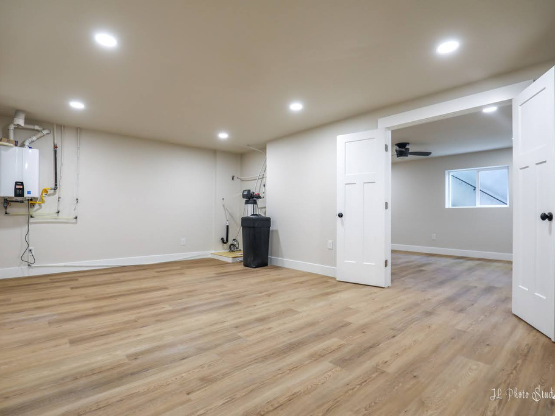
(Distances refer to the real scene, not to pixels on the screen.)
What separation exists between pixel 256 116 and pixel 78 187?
320 centimetres

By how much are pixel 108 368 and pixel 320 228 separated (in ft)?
11.4

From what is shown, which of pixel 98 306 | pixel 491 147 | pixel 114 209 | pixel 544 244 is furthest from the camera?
pixel 491 147

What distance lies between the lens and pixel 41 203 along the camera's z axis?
4298mm

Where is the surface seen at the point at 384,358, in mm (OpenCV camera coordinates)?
(690, 980, 1896)

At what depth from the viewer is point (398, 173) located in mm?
8078

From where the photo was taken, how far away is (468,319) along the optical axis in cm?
266

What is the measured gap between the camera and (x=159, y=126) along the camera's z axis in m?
4.63

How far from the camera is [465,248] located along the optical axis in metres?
6.83

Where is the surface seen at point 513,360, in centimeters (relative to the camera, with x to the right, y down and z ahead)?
(152, 98, 191)

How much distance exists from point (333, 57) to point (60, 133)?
4400 mm

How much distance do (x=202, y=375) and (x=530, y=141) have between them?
314cm

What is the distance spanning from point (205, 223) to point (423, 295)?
14.3 ft

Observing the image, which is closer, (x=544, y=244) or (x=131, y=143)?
(x=544, y=244)

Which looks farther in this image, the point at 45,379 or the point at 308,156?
the point at 308,156

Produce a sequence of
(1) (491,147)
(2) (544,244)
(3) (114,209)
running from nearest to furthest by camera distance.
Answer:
(2) (544,244) < (3) (114,209) < (1) (491,147)

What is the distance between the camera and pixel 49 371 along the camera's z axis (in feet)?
5.45

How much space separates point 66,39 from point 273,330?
2882mm

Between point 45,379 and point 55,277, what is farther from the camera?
point 55,277

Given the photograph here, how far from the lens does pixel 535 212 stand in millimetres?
2449

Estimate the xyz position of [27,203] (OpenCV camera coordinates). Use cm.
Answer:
(-376, -7, 418)

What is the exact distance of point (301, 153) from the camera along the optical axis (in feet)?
16.3

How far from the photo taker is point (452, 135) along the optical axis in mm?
5267
